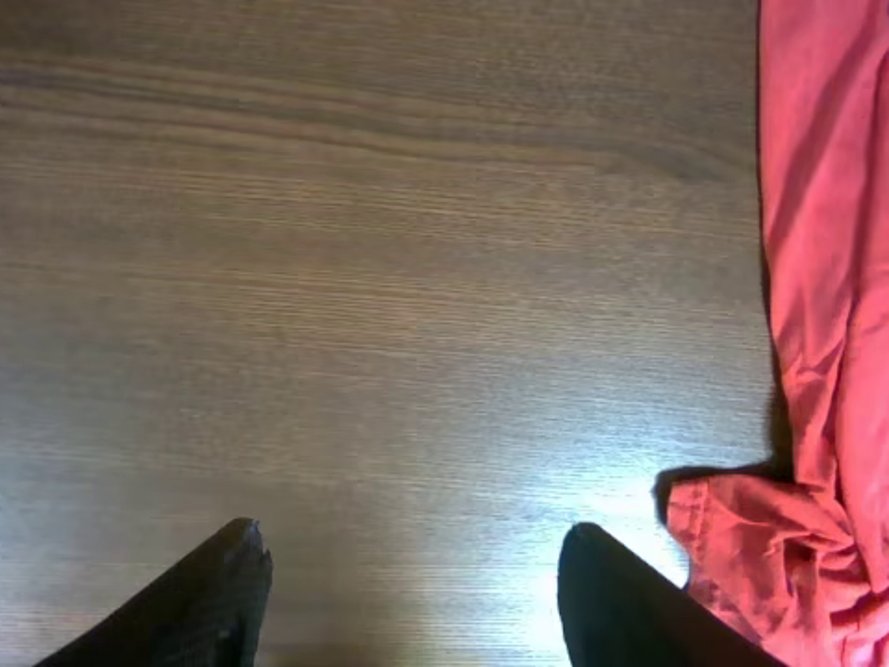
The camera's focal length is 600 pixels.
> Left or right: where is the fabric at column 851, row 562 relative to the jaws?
Right, no doubt.
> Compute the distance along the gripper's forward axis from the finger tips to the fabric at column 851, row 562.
Close to 0.172 m.
